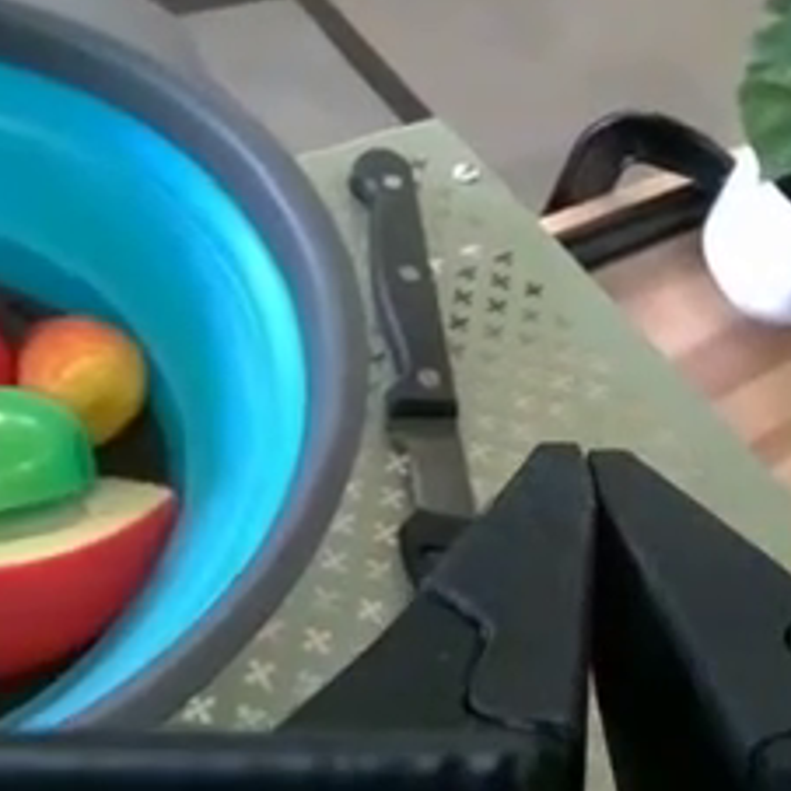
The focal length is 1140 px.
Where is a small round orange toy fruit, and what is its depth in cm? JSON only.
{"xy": [82, 362], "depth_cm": 27.0}
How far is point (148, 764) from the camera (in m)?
0.035
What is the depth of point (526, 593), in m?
0.074
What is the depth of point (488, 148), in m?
2.110
